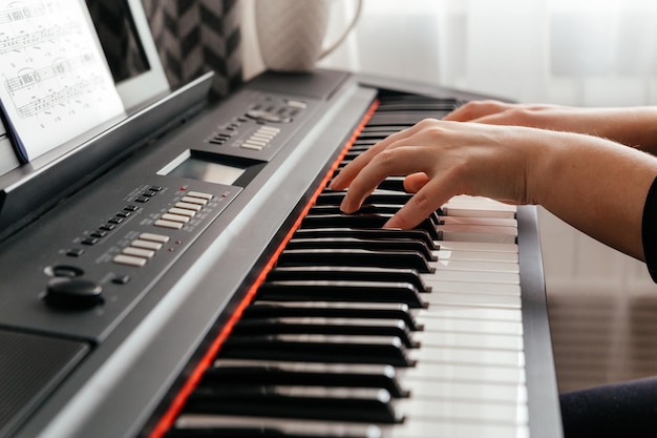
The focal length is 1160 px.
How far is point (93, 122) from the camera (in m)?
0.642
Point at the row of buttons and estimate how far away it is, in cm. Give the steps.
Pixel: (114, 221)
Edges: (69, 255), (159, 186)
Size in the image = sqrt((159 - 69)^2 + (255 - 186)^2) = 113 px
Physical size: about 5.5 cm
Distance from the camera = focal length * physical size / size in the image = 1160 * 5.5 / 113 = 56.5 cm
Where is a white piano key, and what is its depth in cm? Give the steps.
Pixel: (463, 411)
Edges: (397, 405), (527, 415)
Size in the image = sqrt((527 - 397)^2 + (415 - 405)^2) = 130 px
Physical size: about 5.2 cm
Distance from the camera = focal length * physical size / size in the image = 1160 * 5.2 / 130 = 46.4 cm
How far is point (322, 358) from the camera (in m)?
0.484
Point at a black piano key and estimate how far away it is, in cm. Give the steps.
Pixel: (295, 402)
Edges: (188, 398), (400, 415)
Size in the image = sqrt((400 - 188)^2 + (415 - 398)^2) = 213 px
Physical size: about 8.4 cm
Distance from the camera = focal length * physical size / size in the image = 1160 * 8.4 / 213 = 45.7 cm
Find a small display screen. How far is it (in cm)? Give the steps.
Pixel: (208, 170)
Edges: (169, 171), (242, 173)
Size in the image = sqrt((242 - 169)^2 + (173 - 171)^2) = 73 px
Physical size: about 4.2 cm
Distance from the camera = focal length * physical size / size in the image = 1160 * 4.2 / 73 = 66.7 cm
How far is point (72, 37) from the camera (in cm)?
64.2
